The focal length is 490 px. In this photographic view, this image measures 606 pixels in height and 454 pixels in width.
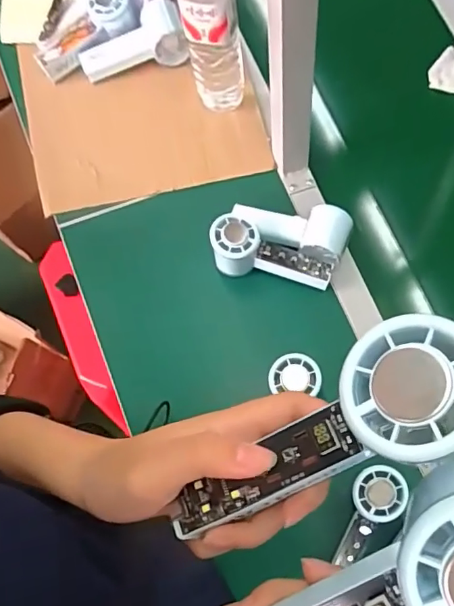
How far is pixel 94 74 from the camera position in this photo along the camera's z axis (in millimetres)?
770

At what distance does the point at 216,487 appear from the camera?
0.212 meters

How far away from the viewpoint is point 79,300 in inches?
34.28

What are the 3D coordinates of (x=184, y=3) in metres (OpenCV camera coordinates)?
(-0.033, -0.306, 0.616)

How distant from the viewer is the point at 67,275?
866 mm

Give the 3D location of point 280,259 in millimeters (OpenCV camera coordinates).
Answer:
(71, -42, 600)

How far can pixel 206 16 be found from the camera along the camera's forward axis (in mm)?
621

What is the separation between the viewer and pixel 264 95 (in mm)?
750

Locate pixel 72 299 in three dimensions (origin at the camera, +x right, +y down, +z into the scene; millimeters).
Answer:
(-237, 12, 868)

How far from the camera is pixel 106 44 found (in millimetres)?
757

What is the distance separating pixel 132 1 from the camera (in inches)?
30.14

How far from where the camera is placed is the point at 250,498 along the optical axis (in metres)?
0.203
